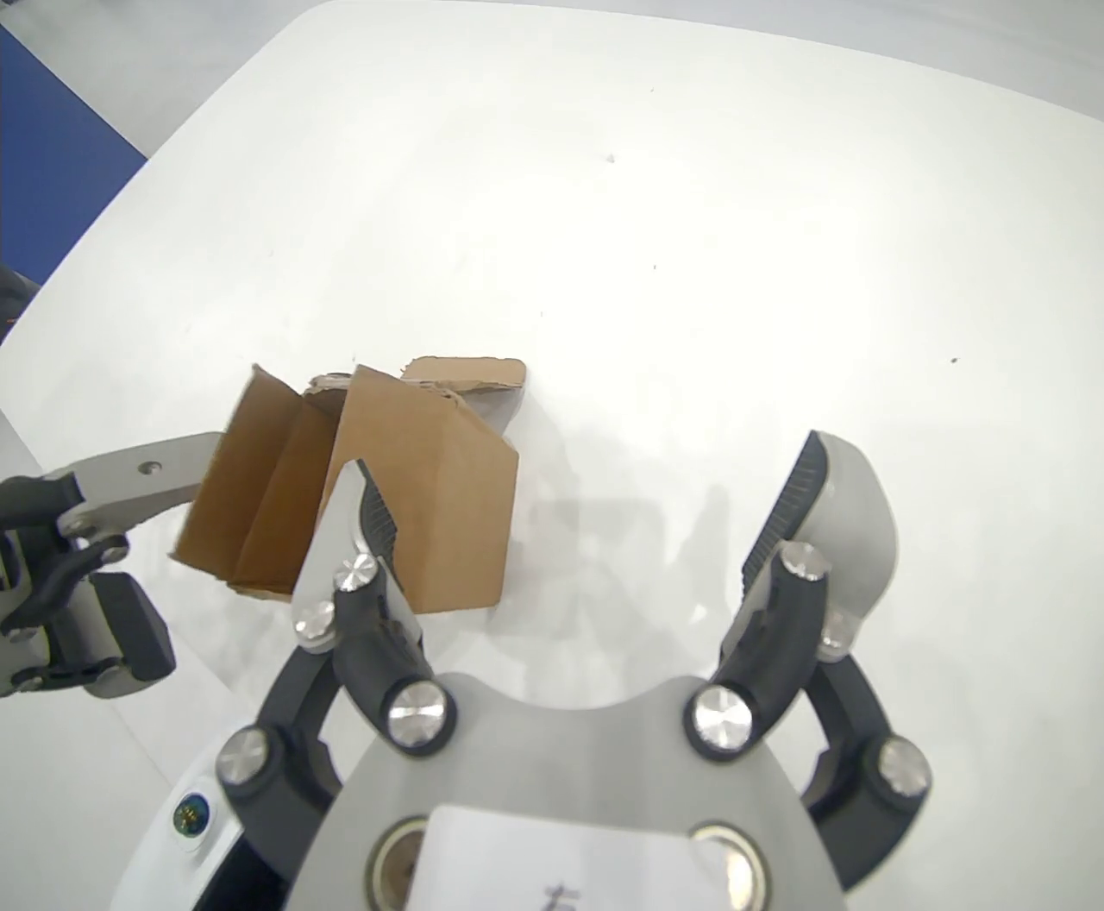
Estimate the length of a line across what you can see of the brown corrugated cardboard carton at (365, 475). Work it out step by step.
Actual span ≈ 12.8 cm
Edge pixels: (212, 459), (513, 491)
Apparent span = √((513 - 212)² + (491 - 459)²) = 303 px
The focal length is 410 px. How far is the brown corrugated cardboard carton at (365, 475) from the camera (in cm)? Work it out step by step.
Depth = focal length × actual span / apparent span = 410 × 12.8 / 303 = 17.3 cm
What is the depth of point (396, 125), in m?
0.354
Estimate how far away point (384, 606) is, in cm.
7.9
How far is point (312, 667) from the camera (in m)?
0.076
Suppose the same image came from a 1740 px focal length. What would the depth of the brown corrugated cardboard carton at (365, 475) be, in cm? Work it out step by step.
Depth = focal length × actual span / apparent span = 1740 × 12.8 / 303 = 73.5 cm
